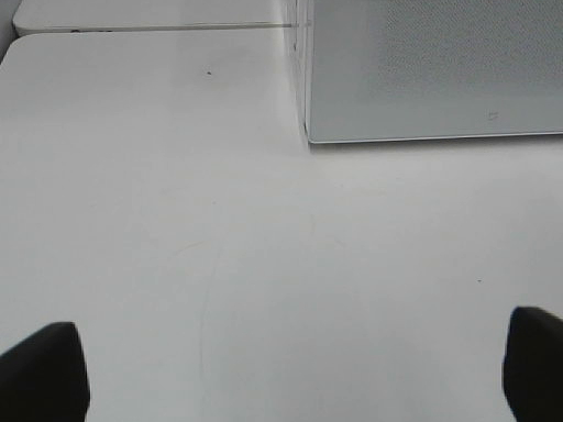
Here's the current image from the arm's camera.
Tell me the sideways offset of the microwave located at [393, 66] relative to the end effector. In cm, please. 9.0cm to the right.
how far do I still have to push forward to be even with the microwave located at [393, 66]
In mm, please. 396mm.
